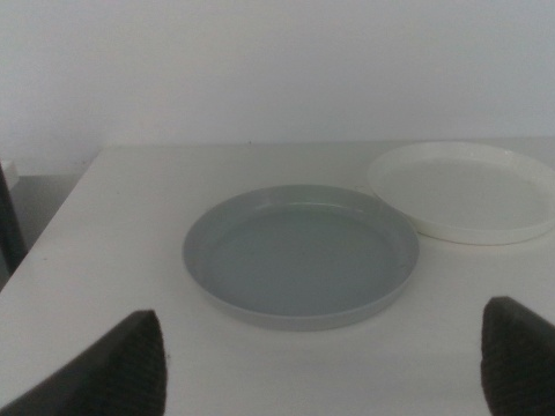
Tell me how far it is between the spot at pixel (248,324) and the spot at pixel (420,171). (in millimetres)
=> Around 303 millimetres
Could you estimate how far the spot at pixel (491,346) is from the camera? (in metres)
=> Around 0.110 metres
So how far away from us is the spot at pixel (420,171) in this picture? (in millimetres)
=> Around 578 millimetres
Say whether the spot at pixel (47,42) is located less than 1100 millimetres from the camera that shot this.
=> Yes
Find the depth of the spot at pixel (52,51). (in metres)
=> Around 0.597 metres
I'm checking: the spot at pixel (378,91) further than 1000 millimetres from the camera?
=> No
